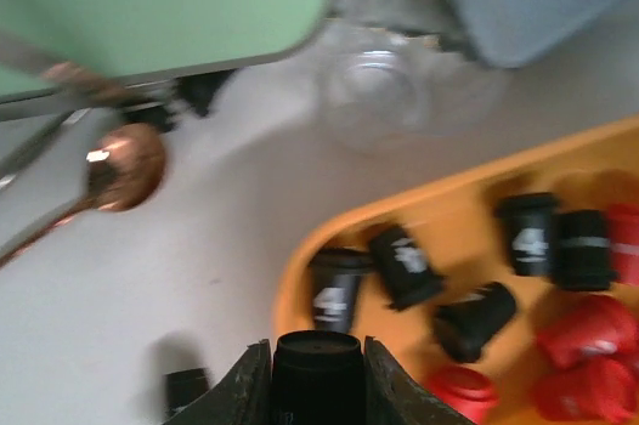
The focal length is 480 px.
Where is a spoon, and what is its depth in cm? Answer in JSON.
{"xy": [126, 164], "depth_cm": 24.1}
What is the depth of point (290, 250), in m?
0.266
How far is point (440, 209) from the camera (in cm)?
26.9
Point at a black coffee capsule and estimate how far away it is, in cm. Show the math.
Location: (467, 324)
Edge pixels: (443, 348), (504, 287)
Apparent span = sqrt((504 - 443)^2 + (348 - 287)^2) = 86 px
Real span: about 4.7 cm
Distance = focal length * real span / apparent span = 480 * 4.7 / 86 = 26.2 cm
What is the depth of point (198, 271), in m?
0.261
